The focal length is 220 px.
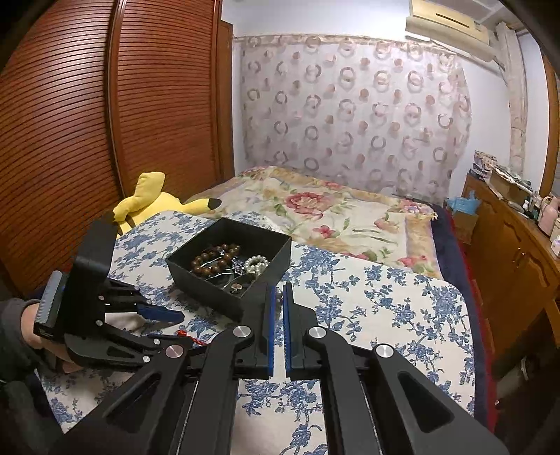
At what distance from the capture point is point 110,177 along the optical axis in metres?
0.723

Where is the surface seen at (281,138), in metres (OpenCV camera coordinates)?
(0.031, -1.001, 2.058)

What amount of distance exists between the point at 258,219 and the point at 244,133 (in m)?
1.721

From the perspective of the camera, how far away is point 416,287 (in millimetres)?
284

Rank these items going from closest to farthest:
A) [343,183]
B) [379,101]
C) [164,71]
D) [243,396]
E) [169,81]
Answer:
[243,396] → [164,71] → [169,81] → [379,101] → [343,183]

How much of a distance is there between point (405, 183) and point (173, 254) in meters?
2.083

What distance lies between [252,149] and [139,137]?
5.260 feet

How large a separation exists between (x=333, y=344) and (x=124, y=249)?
0.455 m

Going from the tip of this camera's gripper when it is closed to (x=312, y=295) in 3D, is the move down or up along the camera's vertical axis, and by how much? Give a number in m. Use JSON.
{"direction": "down", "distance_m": 0.045}

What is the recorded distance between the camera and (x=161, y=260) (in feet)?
1.126

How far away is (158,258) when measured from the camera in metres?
0.349

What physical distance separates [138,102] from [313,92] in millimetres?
1580

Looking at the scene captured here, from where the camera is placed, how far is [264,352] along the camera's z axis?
2.82 inches

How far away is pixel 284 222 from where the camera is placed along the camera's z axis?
0.980 meters

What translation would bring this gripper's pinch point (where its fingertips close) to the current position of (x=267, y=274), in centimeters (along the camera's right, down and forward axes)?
(-1.5, 1.0, 13.1)

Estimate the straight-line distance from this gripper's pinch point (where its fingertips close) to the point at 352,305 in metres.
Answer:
0.180

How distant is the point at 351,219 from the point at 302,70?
1.608 metres

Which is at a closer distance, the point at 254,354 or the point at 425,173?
the point at 254,354

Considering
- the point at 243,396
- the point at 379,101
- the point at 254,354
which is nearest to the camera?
the point at 254,354

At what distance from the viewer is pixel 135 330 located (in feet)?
0.727

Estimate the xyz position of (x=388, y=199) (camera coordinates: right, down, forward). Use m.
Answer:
(0.700, -0.236, 1.236)

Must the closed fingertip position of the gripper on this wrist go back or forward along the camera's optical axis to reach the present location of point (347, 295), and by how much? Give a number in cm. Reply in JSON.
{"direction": "forward", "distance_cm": 15.5}

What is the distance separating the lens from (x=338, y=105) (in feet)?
5.499

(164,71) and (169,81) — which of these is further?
(169,81)

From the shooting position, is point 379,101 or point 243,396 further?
point 379,101

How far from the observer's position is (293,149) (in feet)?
6.816

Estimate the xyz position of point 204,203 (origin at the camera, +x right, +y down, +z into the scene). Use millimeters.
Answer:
(-288, -127, 798)
